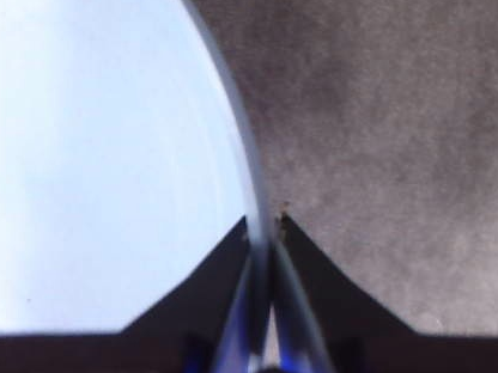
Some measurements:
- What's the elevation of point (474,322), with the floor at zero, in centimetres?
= 0.0
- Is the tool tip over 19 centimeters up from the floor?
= no
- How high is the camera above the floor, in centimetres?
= 22.3
